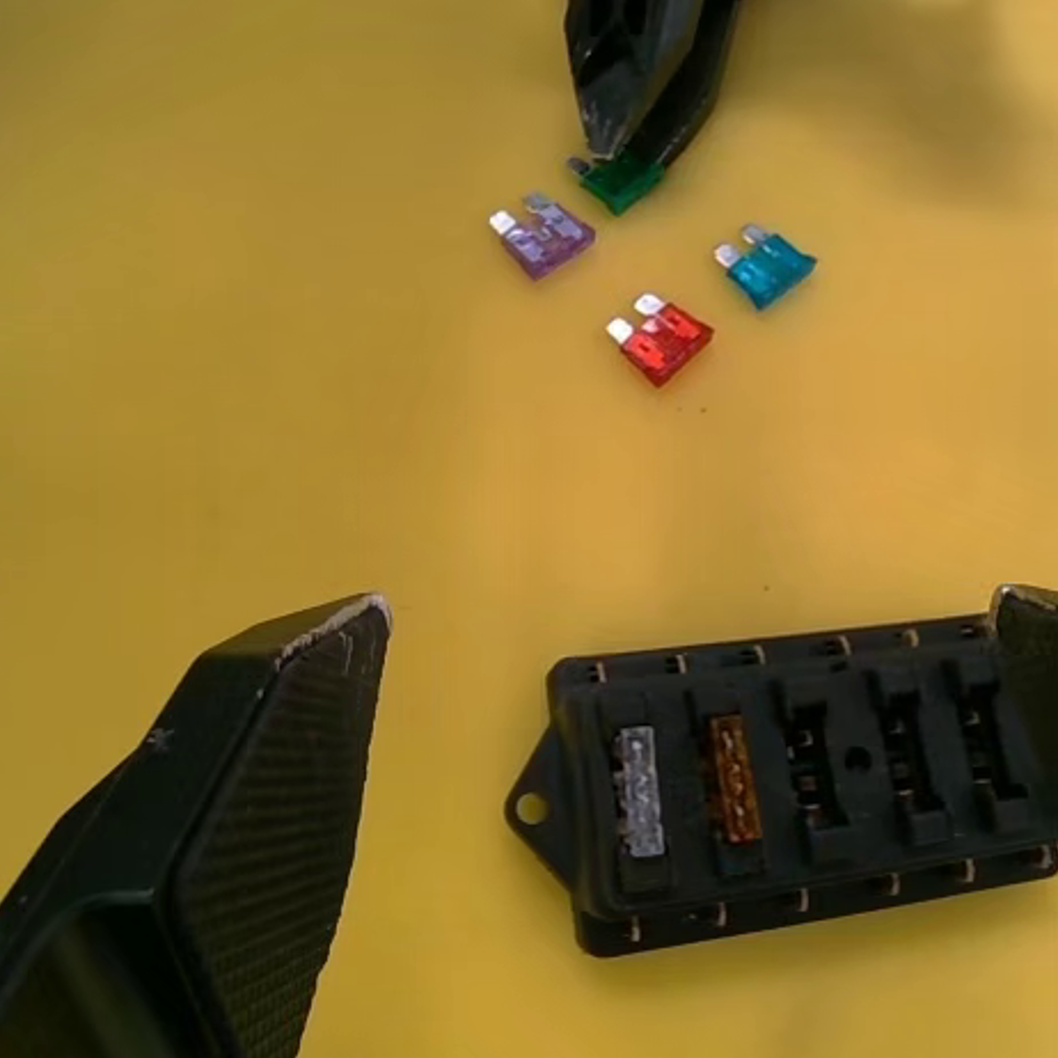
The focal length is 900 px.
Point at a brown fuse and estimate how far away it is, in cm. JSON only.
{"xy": [729, 729], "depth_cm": 14.6}
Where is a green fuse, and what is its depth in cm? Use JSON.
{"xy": [621, 179], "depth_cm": 20.5}
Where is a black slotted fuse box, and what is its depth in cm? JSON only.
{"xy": [713, 791], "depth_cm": 14.4}
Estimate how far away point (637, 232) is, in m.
0.206
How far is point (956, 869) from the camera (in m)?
0.151
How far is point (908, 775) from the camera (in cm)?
15.0
